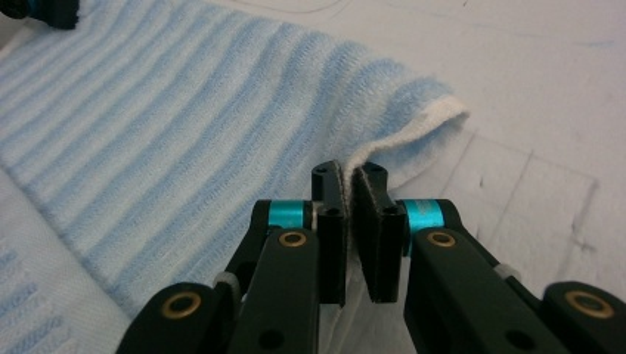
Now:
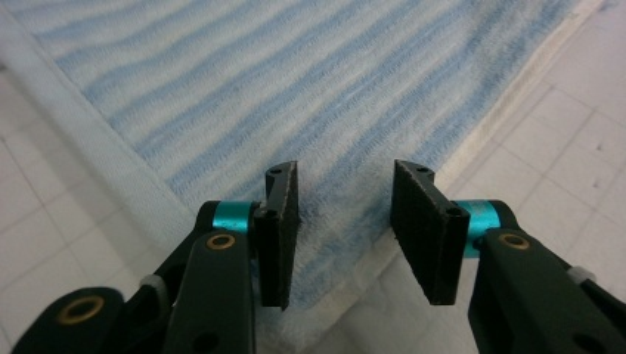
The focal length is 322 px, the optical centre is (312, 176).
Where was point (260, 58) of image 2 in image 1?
[122, 171]
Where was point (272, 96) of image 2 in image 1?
[130, 214]
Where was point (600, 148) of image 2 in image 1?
[482, 184]
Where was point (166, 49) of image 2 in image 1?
[36, 186]
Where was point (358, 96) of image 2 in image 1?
[214, 190]
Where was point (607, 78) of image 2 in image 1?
[489, 89]
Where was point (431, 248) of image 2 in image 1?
on the gripper
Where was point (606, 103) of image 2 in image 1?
[488, 122]
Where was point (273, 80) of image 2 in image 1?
[133, 194]
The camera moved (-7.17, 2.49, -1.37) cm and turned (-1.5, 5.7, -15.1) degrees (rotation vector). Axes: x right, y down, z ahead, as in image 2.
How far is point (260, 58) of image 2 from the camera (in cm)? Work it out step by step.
In image 1: (122, 171)
Lens distortion: small
With the camera's turn undone = (122, 171) rotated by (1.5, -5.7, 15.1) degrees = (85, 105)
Disparity in x = 85 - 260 = -175 px
Pixels from centre = 85 - 312 = -227 px
Depth = (focal length * move right - pixels from centre * move ahead) / disparity = (322 * (-7.17) - (-227) * (-1.37)) / (-175) = (-2308.74 - 310.99) / (-175) = -2619.73 / (-175) = 15.0 cm
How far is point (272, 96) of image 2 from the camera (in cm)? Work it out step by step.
In image 1: (130, 214)
Lens distortion: small
With the camera's turn undone = (130, 214) rotated by (1.5, -5.7, 15.1) degrees = (83, 152)
Disparity in x = 83 - 272 = -189 px
Pixels from centre = 83 - 312 = -229 px
Depth = (focal length * move right - pixels from centre * move ahead) / disparity = (322 * (-7.17) - (-229) * (-1.37)) / (-189) = (-2308.74 - 313.73) / (-189) = -2622.47 / (-189) = 13.9 cm
